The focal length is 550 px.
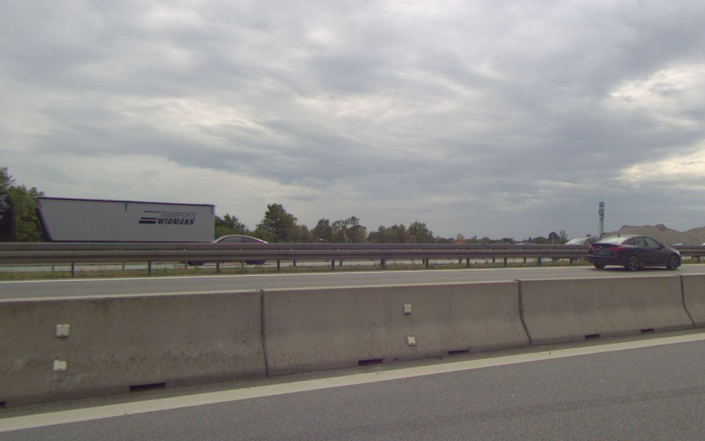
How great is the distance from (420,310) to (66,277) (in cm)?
1151

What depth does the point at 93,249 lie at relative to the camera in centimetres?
1613

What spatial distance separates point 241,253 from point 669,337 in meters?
13.3

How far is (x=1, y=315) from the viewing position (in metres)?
4.83

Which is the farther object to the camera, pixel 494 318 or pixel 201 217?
pixel 201 217

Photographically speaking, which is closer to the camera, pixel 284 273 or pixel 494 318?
pixel 494 318

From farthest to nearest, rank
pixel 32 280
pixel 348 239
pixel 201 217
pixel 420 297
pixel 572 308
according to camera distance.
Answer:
pixel 201 217
pixel 348 239
pixel 32 280
pixel 572 308
pixel 420 297

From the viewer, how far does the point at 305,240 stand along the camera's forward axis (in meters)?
19.1

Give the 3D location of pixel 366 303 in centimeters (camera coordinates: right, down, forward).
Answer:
(18, 91, 628)

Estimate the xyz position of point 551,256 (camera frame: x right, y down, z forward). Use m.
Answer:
(7.82, 1.35, 20.90)

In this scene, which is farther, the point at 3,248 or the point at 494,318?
the point at 3,248

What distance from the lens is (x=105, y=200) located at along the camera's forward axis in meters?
33.1

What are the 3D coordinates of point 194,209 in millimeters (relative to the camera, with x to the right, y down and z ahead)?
(-9878, -634, 35411)

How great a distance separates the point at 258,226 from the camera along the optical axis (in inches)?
2965

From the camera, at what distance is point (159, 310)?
5.36 m

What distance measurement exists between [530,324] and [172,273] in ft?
37.3

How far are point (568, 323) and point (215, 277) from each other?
33.5 ft

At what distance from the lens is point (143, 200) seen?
112ft

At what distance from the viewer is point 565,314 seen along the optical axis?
24.7 feet

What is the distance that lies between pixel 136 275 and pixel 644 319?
12.4 metres

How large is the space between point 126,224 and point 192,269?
18.0m

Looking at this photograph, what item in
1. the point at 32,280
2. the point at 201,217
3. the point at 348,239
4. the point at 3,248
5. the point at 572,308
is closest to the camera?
the point at 572,308

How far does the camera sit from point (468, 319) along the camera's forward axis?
6.82 meters
